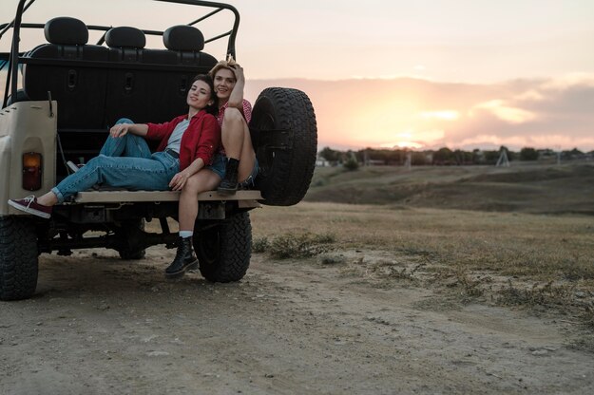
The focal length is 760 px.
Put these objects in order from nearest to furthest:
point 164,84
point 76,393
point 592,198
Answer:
point 76,393 < point 164,84 < point 592,198

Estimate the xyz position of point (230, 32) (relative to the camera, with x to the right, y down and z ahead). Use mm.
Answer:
(-685, -1698, 7852)

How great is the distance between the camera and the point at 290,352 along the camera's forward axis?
4.77m

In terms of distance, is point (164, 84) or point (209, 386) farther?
point (164, 84)

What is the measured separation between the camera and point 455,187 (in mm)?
34433

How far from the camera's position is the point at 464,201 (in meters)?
31.1

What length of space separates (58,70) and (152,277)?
7.78 feet

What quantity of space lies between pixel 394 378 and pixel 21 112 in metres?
3.68

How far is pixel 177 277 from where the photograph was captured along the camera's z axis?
6.34 meters

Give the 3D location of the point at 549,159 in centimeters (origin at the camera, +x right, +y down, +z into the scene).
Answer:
(2174, -331, 6555)

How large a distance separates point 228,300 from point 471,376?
2.74m

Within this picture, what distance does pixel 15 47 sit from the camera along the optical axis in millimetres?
6373

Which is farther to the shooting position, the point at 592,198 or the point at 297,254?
the point at 592,198

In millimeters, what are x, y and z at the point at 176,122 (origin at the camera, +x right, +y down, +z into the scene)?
(-1103, -690, 6966)

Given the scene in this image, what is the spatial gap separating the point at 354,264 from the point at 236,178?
2.73m

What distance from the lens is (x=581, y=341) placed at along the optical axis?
5081 mm

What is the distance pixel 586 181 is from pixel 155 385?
35.2m

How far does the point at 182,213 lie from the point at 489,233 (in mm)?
8429

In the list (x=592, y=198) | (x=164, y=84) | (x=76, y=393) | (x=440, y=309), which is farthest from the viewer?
(x=592, y=198)

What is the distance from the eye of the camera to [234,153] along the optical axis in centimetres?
636

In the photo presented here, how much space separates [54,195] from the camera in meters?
5.97

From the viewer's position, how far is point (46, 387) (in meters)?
4.05
